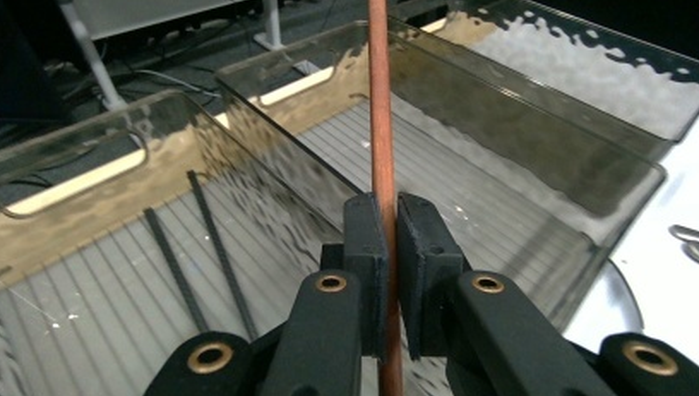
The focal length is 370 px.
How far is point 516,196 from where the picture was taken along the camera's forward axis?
0.982ft

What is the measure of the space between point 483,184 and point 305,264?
16.5cm

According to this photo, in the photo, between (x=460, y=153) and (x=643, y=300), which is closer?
(x=643, y=300)

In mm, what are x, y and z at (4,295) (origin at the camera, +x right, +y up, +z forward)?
(-208, -59, 225)

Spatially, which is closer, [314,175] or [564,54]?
[314,175]

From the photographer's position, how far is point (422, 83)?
321mm

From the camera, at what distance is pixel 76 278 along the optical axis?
234 millimetres

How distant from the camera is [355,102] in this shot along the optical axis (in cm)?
37.5

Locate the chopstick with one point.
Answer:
[379, 115]

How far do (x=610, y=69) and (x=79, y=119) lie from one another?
5.168 ft

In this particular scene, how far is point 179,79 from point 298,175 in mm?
1549

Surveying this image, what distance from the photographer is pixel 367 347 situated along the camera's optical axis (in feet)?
0.254

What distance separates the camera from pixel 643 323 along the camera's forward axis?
22.8 centimetres

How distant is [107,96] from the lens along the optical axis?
4.441 feet

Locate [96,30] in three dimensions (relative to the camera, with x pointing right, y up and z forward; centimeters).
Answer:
(-86.3, 57.4, 127.2)

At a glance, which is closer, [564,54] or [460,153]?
[460,153]

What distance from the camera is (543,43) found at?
39.5 centimetres

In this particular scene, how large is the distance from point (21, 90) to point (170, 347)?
1.286 m
